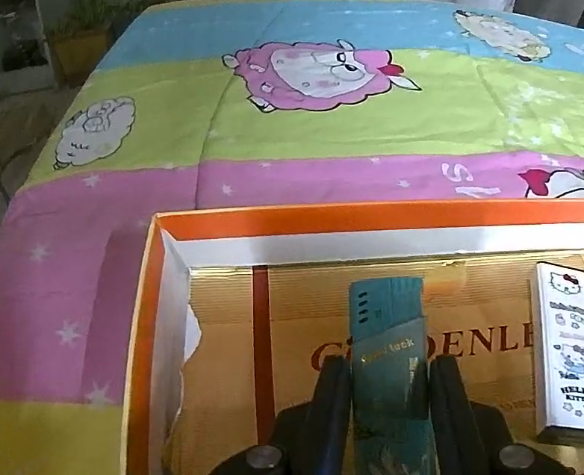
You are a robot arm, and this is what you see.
[INFO] depth to the teal lighter at 387,393: 115 mm
[INFO] nearer the camera, the spot at pixel 100,327 or the spot at pixel 369,192: the spot at pixel 100,327
[INFO] nearest pick (the spot at pixel 219,108, the spot at pixel 106,225): the spot at pixel 106,225
[INFO] the spot at pixel 89,446 depth value: 140 mm
[INFO] the spot at pixel 376,167 depth value: 233 mm
[INFO] the spot at pixel 259,98 depth: 280 mm
